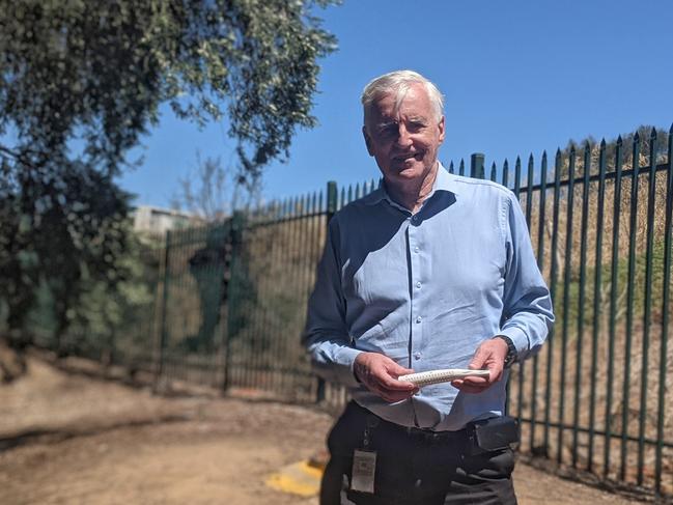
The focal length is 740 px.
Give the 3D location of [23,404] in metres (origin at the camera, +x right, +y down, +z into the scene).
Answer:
(-4.73, 2.30, 11.13)

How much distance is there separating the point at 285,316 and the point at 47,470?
2.94 m

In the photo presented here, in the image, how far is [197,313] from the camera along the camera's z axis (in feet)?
33.1

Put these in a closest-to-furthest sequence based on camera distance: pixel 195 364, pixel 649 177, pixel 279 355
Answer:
1. pixel 649 177
2. pixel 279 355
3. pixel 195 364

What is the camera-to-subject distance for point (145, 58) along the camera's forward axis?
4844 millimetres

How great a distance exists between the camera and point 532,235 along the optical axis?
3.81 meters

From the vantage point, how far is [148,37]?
4566 mm

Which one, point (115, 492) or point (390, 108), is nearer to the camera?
point (390, 108)

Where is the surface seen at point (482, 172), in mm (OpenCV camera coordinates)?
(748, -408, 3770)

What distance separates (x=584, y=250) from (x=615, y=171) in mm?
876

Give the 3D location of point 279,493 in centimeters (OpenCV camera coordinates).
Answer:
(-38, 161, 492)

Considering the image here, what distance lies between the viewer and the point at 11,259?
7.11 meters

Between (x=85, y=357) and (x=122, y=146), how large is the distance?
767 cm

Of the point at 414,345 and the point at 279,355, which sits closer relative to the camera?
the point at 414,345

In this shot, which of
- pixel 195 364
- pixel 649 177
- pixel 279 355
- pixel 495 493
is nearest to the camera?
pixel 495 493

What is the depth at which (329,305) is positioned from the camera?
2.31 metres

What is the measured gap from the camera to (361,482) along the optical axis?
2115 mm

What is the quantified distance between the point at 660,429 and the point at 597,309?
74 cm

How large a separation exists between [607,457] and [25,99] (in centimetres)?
461

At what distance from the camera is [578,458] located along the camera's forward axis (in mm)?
4676

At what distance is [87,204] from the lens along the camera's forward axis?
21.8 ft

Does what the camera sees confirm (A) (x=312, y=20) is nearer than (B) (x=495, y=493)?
No

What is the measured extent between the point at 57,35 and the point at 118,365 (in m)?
7.71
